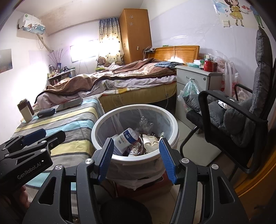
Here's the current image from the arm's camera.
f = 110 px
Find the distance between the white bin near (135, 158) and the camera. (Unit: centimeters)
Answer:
About 19.4cm
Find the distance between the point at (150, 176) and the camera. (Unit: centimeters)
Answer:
About 22.0cm
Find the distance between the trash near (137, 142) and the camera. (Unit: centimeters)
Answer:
About 31.5cm
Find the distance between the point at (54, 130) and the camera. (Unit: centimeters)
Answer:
About 30.8cm
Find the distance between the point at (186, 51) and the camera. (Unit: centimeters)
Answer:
About 109.2cm
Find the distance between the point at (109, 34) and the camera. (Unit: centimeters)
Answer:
About 223.6cm
